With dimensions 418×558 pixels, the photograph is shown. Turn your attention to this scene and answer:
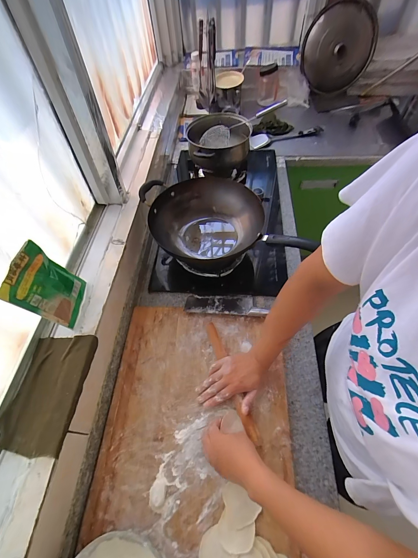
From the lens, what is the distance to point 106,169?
0.682 meters

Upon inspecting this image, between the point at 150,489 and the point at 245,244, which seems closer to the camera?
the point at 150,489

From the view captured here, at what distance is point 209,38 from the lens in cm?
88.9

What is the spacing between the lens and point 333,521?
32.6cm

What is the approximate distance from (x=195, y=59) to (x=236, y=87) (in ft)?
0.687

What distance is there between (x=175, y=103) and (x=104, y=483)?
1535mm

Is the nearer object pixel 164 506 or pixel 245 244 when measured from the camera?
pixel 164 506

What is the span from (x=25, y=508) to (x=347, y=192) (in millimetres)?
666

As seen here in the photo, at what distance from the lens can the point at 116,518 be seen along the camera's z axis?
442 millimetres

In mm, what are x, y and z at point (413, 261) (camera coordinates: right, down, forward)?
(203, -16, 255)

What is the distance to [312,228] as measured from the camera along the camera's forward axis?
49.82 inches

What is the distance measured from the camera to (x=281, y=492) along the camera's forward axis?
0.366 meters

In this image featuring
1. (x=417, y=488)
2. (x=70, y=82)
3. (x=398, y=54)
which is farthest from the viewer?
(x=398, y=54)

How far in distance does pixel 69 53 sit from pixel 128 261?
0.453 m

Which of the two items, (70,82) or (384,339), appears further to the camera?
(70,82)

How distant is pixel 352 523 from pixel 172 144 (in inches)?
50.29

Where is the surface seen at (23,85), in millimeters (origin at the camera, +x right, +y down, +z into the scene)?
(-339, -351, 482)

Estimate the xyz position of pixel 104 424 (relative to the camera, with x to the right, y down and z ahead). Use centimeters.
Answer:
(-22.6, 31.4, 53.4)

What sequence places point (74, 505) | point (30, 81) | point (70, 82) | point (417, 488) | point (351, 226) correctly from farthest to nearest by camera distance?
point (70, 82) > point (30, 81) > point (74, 505) > point (351, 226) > point (417, 488)

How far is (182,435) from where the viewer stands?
51.5 centimetres

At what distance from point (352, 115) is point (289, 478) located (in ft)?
4.505

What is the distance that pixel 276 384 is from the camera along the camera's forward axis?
0.569m

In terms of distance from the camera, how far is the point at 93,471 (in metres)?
0.484
